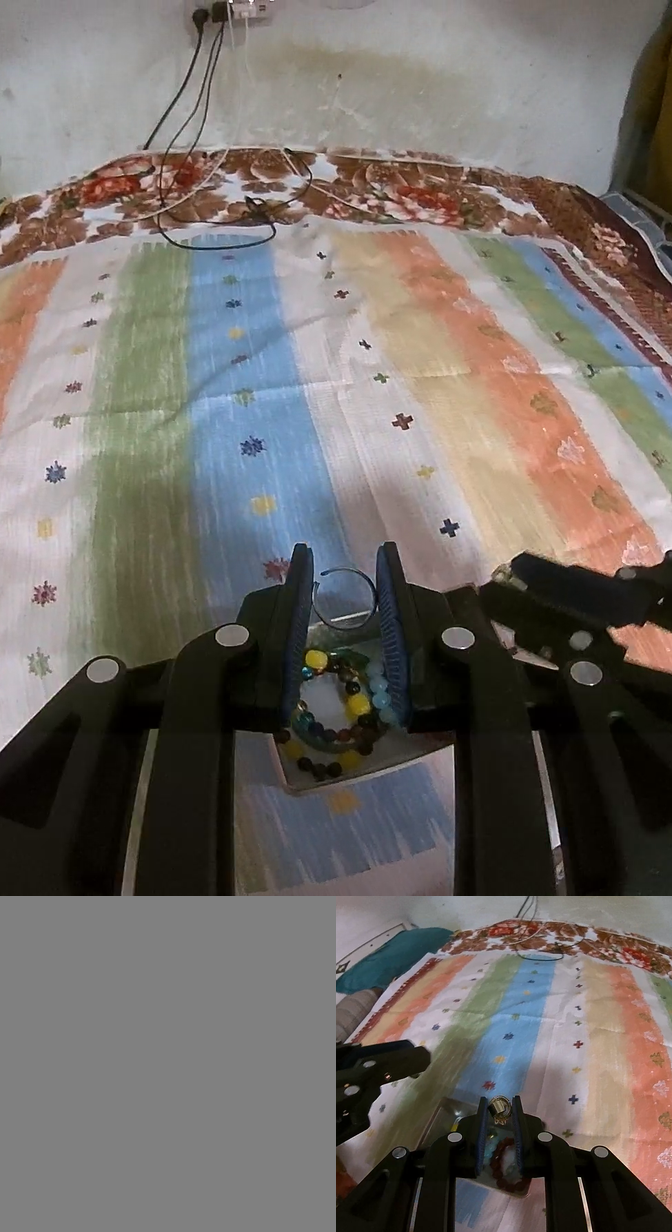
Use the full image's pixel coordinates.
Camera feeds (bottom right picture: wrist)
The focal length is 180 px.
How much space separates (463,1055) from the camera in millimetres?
359

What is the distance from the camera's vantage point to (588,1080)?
0.938ft

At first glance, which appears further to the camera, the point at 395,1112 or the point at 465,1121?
the point at 395,1112

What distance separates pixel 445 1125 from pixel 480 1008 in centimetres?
30.8

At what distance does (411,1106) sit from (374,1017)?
455 millimetres

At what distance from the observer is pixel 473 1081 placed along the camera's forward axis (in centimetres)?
31.9

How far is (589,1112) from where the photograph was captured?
254 mm

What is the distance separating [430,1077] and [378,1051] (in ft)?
0.762

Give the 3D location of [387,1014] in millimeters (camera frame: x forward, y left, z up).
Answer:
(511, 396, 166)

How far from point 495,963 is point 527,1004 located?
0.962 ft

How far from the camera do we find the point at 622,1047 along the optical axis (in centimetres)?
31.4

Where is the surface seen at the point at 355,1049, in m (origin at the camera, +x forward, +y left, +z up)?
(0.096, 0.103, 0.009)

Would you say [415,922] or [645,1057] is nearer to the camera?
[645,1057]

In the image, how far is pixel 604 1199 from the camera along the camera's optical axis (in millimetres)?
44

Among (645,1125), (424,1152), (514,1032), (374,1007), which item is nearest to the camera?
(424,1152)

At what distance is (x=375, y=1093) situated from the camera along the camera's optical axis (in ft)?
0.230

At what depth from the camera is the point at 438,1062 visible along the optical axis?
352 mm
